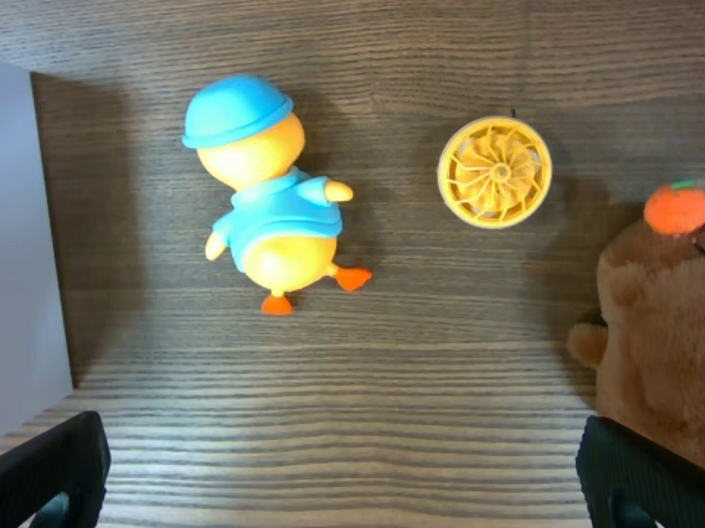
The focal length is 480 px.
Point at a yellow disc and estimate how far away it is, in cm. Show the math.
Location: (495, 167)
Endpoints: (455, 212), (535, 132)
Apparent span = √((535 - 455)² + (212 - 132)²) = 113 px
True span ≈ 5.0 cm
Depth = focal length · true span / apparent span = 480 · 5.0 / 113 = 21.2 cm
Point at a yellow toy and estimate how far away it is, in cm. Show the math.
Location: (281, 228)
Endpoints: (245, 77), (294, 290)
Apparent span = √((294 - 245)² + (290 - 77)²) = 219 px
True span ≈ 9.9 cm
Depth = focal length · true span / apparent span = 480 · 9.9 / 219 = 21.7 cm
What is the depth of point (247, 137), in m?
0.208
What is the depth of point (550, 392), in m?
0.258
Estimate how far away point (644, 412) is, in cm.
19.9
